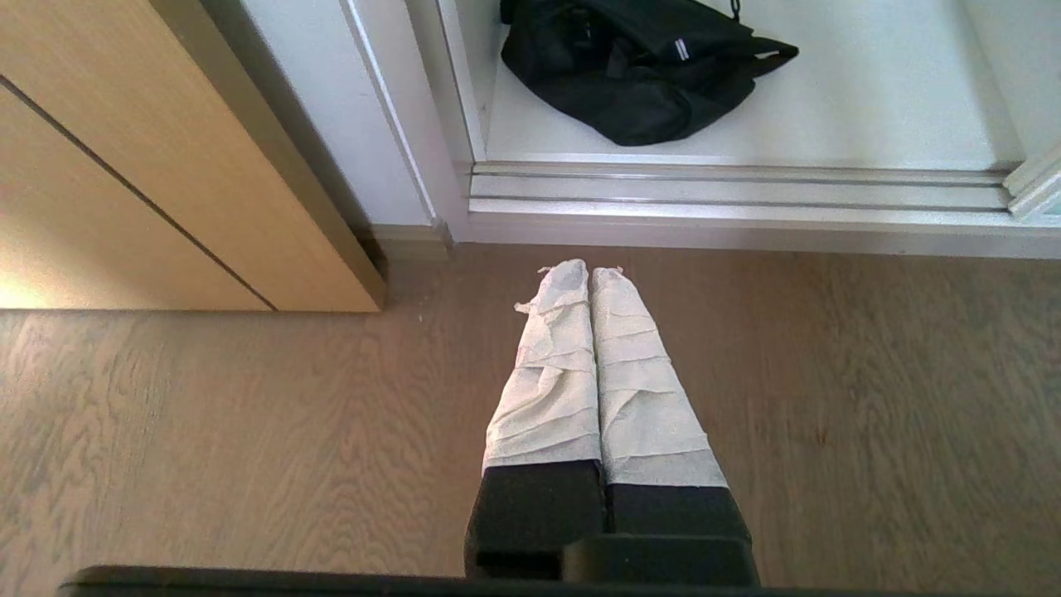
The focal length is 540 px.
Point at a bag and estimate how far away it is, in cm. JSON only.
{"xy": [637, 66], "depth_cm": 74.2}
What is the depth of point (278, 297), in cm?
72.9
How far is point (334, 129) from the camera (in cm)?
58.5
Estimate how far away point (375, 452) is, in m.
0.716
